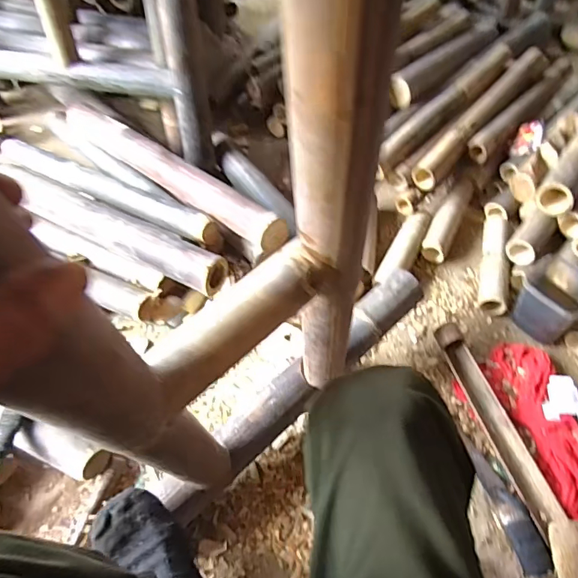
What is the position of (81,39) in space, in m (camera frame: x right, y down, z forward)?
(-0.472, -0.575, 1.133)

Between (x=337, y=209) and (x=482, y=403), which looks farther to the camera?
(x=482, y=403)

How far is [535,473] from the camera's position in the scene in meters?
0.695

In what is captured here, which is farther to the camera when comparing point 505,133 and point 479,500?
point 505,133

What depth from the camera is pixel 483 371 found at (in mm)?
829

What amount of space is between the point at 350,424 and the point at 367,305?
1.316ft

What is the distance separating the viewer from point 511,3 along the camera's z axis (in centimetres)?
149.5

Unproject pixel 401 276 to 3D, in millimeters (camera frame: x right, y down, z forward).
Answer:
(196, -20, 797)

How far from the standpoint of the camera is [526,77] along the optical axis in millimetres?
1198

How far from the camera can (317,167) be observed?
12.09 inches

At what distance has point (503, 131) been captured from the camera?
1082mm

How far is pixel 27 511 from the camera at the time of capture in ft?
2.395

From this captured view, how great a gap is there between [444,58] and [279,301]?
1.124m

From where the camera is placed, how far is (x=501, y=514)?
0.670m

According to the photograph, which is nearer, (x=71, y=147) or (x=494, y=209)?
(x=494, y=209)

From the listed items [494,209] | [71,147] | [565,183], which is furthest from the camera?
[71,147]

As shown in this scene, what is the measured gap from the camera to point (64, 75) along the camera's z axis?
3.535 ft

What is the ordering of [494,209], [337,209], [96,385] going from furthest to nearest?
1. [494,209]
2. [337,209]
3. [96,385]

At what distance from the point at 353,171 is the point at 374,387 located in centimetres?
18.5

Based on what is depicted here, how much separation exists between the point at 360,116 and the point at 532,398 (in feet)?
2.309

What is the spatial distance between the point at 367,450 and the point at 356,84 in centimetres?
27.5

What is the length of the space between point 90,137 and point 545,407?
1151 millimetres

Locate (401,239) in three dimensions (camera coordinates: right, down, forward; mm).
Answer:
(243, -106, 987)
